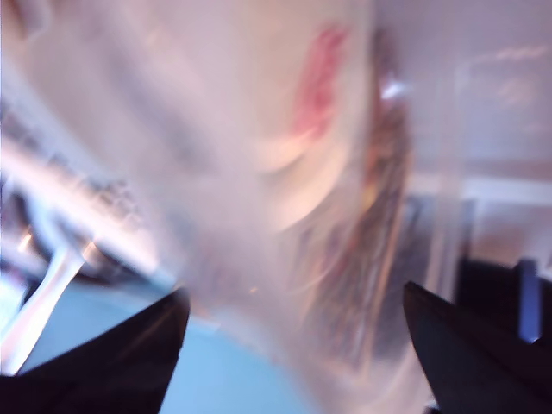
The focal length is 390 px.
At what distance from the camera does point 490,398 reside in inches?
3.38

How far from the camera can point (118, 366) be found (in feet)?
0.292

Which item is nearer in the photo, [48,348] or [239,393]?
[239,393]

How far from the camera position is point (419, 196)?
0.524 m

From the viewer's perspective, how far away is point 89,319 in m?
0.640

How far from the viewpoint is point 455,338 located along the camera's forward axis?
9.8 cm

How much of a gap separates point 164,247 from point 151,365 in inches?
6.78

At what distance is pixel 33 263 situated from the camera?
41.6 centimetres

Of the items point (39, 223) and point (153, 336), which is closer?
point (153, 336)

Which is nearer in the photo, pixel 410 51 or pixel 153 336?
pixel 153 336

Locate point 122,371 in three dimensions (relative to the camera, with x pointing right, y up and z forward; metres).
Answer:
(-0.038, -0.036, 0.091)

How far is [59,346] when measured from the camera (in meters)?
0.630

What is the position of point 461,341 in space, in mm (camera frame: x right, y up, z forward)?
(43, -31, 95)

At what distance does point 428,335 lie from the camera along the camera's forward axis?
0.113 metres

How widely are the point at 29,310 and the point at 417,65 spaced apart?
0.454m

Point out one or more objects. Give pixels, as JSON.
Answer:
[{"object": "plastic microwave lid", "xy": [215, 172]}]

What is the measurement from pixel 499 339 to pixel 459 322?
0.035ft

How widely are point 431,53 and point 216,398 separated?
0.463 meters
